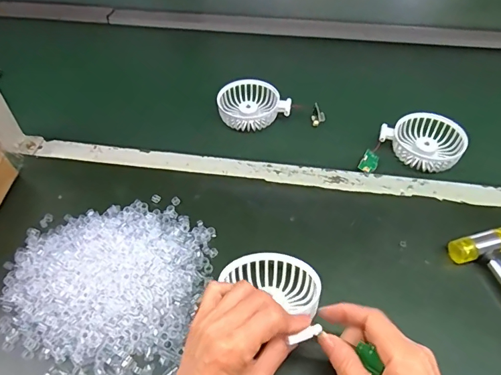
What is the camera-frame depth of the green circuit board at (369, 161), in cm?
54.8
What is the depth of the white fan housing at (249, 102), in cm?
61.5
